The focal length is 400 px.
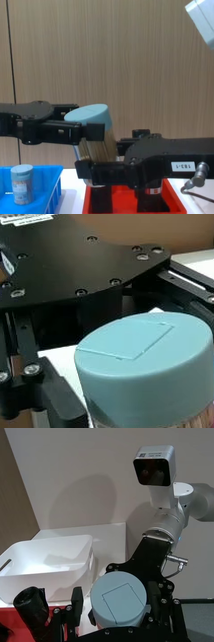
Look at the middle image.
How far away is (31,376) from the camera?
137 mm

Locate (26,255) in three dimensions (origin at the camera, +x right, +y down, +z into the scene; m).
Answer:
(-0.036, -0.030, 0.189)

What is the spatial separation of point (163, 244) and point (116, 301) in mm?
734

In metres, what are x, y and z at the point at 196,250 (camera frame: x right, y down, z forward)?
(0.209, -0.166, 0.915)

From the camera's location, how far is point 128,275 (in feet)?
0.57

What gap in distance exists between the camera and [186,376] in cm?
11.9

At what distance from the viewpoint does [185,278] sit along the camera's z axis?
184 millimetres

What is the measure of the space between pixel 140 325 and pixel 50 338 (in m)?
0.05

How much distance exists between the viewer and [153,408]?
11.8 centimetres

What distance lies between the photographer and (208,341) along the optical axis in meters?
0.13

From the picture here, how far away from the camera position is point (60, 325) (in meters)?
0.17

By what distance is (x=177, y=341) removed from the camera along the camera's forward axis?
0.425 feet

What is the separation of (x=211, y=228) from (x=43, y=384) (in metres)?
0.84

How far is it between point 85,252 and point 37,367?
2.78 inches

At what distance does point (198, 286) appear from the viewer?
0.18 metres

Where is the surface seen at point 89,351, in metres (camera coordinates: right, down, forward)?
(-0.005, 0.010, 0.133)
